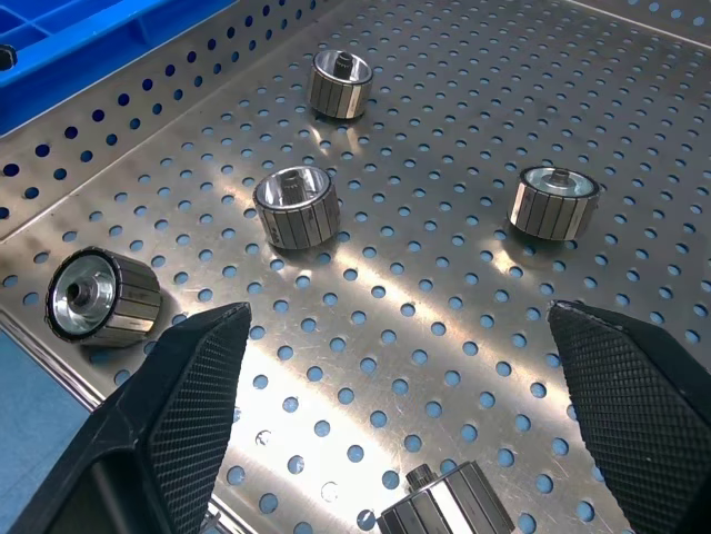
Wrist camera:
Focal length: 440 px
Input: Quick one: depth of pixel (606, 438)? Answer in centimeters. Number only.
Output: 8.0
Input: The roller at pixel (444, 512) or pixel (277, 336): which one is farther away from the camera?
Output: pixel (277, 336)
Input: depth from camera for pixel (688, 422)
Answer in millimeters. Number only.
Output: 61
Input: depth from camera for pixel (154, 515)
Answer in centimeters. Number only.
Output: 6.1
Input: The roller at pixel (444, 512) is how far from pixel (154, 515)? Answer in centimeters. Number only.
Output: 9.4
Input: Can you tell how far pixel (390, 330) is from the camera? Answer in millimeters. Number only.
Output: 208
